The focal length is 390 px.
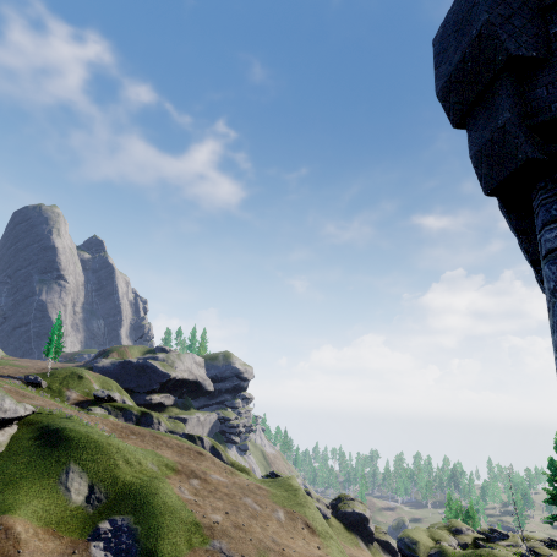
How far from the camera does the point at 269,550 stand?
24635mm

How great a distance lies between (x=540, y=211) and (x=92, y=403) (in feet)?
199

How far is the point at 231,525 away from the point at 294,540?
4.79 meters

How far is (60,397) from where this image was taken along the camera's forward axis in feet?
177

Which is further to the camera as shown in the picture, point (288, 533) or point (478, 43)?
point (288, 533)

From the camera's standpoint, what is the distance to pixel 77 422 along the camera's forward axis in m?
35.8

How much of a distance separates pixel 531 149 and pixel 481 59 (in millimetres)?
1580

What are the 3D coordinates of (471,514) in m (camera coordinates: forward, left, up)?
(67.55, -33.16, -41.24)

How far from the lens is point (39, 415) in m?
37.0

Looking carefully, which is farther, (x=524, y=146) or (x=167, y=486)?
(x=167, y=486)

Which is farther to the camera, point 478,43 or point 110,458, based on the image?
point 110,458

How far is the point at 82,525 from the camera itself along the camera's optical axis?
82.8 feet

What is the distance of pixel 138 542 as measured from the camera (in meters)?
23.3

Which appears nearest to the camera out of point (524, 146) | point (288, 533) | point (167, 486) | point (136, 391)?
point (524, 146)

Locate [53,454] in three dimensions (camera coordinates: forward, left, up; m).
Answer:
(29.86, 18.42, -14.41)

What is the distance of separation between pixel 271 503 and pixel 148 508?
10593 mm

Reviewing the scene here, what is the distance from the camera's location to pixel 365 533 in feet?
170

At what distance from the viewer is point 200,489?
32.4 metres

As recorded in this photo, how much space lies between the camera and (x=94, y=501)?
27.5 meters

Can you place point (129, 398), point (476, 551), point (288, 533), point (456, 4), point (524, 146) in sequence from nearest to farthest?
point (524, 146)
point (456, 4)
point (288, 533)
point (476, 551)
point (129, 398)

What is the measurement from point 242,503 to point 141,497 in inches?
323

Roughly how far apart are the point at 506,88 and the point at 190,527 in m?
29.2

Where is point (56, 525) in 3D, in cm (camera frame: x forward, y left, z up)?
(2461, 1511, -1683)
